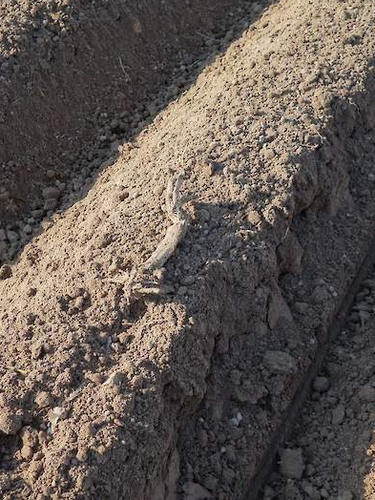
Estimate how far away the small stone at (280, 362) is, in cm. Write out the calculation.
Edge pixels: (263, 362), (296, 362)
Real span ≈ 18.0 cm
Span in pixels = 296 - 263 = 33 px
Focal length ≈ 750 px
Distance = focal length × real span / span in pixels = 750 × 18.0 / 33 = 409.1 cm
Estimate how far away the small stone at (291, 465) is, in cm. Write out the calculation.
Edge pixels: (291, 448), (291, 479)
Real span ≈ 15.8 cm
Span in pixels = 479 - 448 = 31 px
Distance = focal length × real span / span in pixels = 750 × 15.8 / 31 = 382.3 cm
